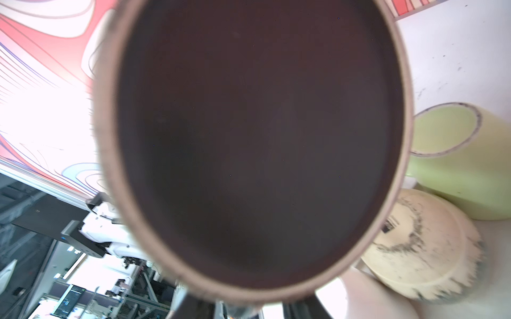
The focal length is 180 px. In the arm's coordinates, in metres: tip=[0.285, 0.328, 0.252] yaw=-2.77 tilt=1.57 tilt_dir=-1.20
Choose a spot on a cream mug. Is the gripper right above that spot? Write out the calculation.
Cream mug: pixel (423, 242)
Where the gripper would land: below the picture
Gap right in the picture ~ 0.062 m
Gap up in the picture ~ 0.043 m
Picture right, in the arm's axes = (cos(yaw), sin(yaw)) = (cos(-2.77), sin(-2.77)) = (-0.932, -0.363)
Picture up, in the arm's axes = (-sin(yaw), cos(yaw)) = (0.363, -0.932)
Move = gap right * picture right + gap up * picture up = 0.062 * (-0.932, -0.363) + 0.043 * (0.363, -0.932) = (-0.042, -0.063) m
Target = tip + move = (0.285, 0.328) + (-0.042, -0.063) = (0.243, 0.265) m
Distance to move = sqrt((-0.042)**2 + (-0.063)**2) = 0.076 m
Lined up (within 0.02 m)? 0.076 >= 0.02, so no
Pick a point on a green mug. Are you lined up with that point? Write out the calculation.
Green mug: pixel (456, 165)
Where the gripper would land: below the picture
Gap right in the picture ~ 0.124 m
Gap up in the picture ~ 0.072 m
Picture right, in the arm's axes = (cos(yaw), sin(yaw)) = (cos(-2.77), sin(-2.77)) = (-0.932, -0.363)
Picture up, in the arm's axes = (-sin(yaw), cos(yaw)) = (0.363, -0.932)
Move = gap right * picture right + gap up * picture up = 0.124 * (-0.932, -0.363) + 0.072 * (0.363, -0.932) = (-0.089, -0.112) m
Target = tip + move = (0.285, 0.328) + (-0.089, -0.112) = (0.196, 0.216) m
Distance to move = sqrt((-0.089)**2 + (-0.112)**2) = 0.143 m
Lined up (within 0.02 m)? 0.143 >= 0.02, so no
